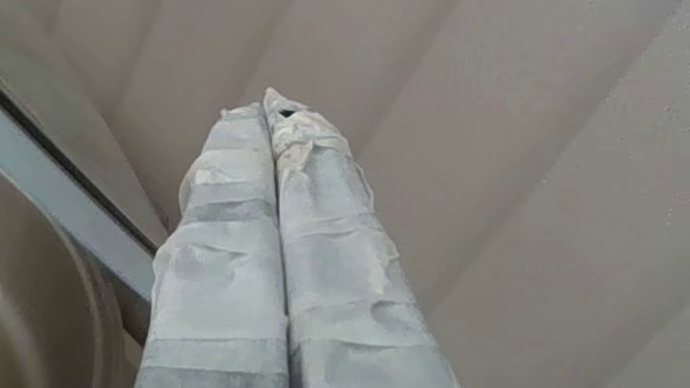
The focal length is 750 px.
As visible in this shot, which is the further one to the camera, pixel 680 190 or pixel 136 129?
pixel 136 129

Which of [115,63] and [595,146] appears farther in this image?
[115,63]

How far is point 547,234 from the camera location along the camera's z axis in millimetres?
361

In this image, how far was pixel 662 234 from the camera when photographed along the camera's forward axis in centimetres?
33.9

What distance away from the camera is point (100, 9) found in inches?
17.94

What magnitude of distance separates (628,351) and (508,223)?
0.241ft

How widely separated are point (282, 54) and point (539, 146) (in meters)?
0.139

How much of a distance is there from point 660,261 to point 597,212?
0.101 feet

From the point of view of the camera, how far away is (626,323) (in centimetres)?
35.5

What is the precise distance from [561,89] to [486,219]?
7.0 cm

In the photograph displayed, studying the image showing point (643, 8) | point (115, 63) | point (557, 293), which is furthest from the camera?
point (115, 63)

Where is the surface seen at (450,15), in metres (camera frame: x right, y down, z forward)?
(0.047, -0.083, 0.357)

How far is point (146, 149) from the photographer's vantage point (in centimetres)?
46.5

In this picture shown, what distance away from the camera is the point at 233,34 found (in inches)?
16.29

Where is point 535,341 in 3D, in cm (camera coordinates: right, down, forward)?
(8.6, 6.8, 37.6)

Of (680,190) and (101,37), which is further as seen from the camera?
(101,37)

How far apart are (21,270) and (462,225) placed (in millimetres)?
242

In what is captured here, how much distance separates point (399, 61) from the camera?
0.374 meters

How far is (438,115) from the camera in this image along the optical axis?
371 mm

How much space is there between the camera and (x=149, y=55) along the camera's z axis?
44.5cm

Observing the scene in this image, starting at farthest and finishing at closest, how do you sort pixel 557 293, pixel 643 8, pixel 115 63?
pixel 115 63 > pixel 557 293 > pixel 643 8

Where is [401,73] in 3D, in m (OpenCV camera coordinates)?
(0.026, -0.059, 0.374)

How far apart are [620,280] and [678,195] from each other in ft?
0.146
